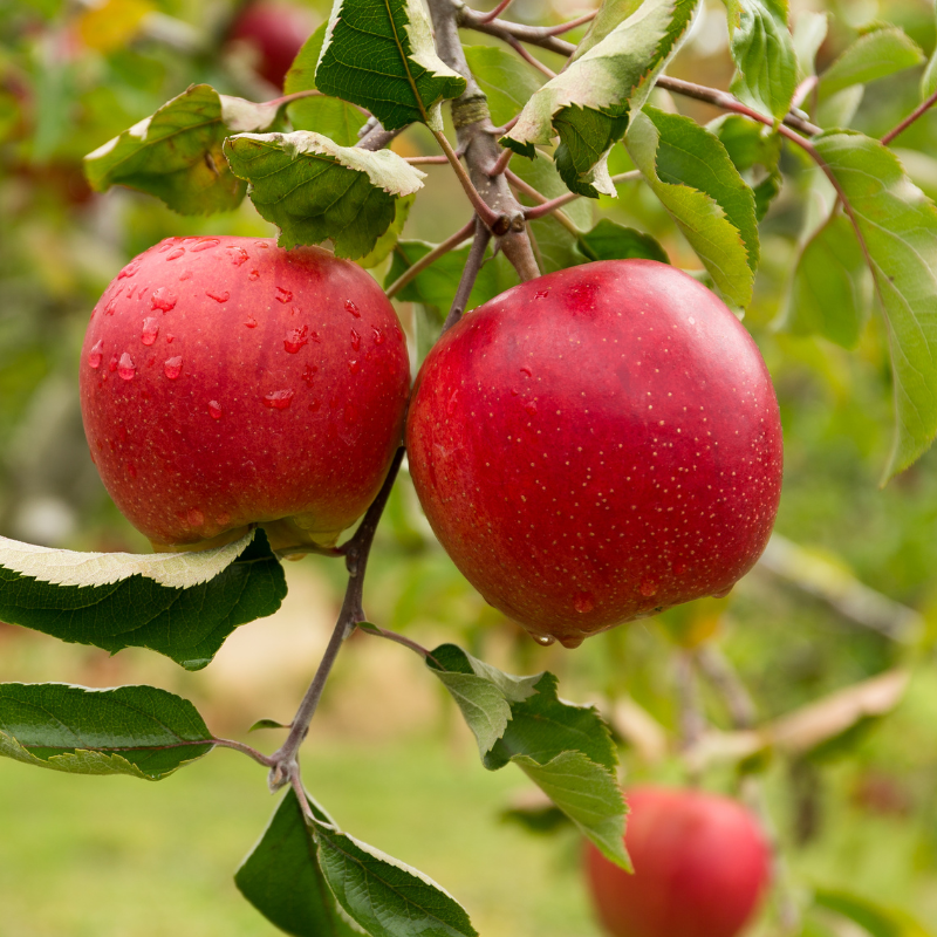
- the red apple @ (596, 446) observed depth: 31.0 centimetres
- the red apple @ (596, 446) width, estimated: 7.5 centimetres
